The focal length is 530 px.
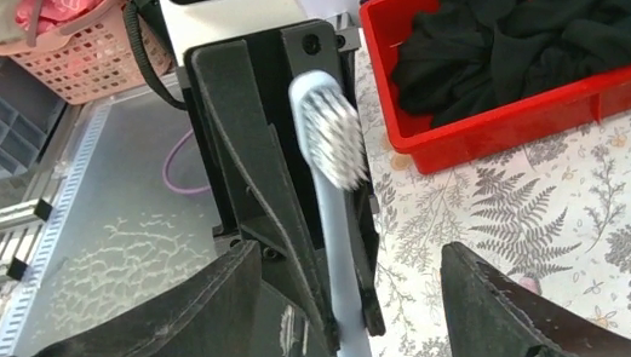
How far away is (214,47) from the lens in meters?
0.207

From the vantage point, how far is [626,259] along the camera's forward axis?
465 mm

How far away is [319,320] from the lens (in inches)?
6.98

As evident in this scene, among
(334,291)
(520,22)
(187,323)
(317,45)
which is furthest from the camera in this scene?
(520,22)

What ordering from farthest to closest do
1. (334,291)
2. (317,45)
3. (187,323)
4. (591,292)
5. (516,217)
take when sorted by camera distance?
(516,217) → (591,292) → (317,45) → (334,291) → (187,323)

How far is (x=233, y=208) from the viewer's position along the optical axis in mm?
231

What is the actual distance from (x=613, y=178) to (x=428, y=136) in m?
0.196

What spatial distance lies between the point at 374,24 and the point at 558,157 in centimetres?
31.8

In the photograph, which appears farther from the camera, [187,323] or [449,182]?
[449,182]

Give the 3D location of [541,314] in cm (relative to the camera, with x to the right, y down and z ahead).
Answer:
(3.9, 2.3, 8.6)

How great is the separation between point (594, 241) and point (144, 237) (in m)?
0.568

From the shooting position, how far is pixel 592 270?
47.3 centimetres

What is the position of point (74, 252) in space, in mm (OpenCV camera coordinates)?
(-350, 108, 786)

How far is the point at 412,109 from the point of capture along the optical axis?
0.655 metres

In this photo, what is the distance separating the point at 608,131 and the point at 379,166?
0.265 meters

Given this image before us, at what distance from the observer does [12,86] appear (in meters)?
1.001

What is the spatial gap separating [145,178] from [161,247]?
15.2 cm

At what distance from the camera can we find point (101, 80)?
0.992 metres

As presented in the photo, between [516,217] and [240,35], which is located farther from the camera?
[516,217]

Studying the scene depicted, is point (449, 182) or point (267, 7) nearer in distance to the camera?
point (267, 7)

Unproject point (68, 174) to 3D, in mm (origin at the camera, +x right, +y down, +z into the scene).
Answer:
(-418, -6, 920)

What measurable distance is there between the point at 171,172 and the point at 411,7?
42.8 cm

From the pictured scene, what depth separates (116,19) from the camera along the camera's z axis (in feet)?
2.920
